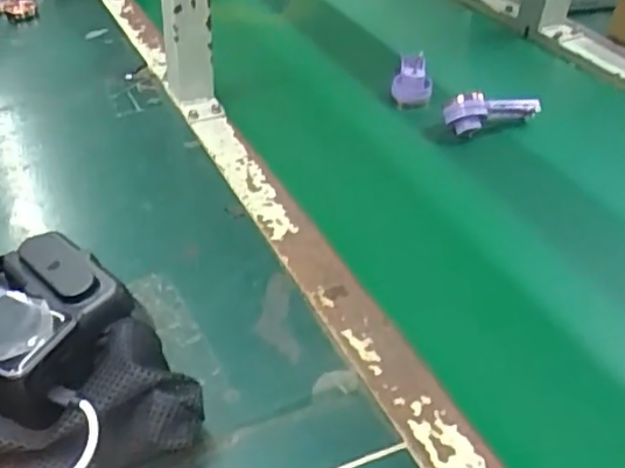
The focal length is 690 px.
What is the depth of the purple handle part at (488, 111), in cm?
67.0
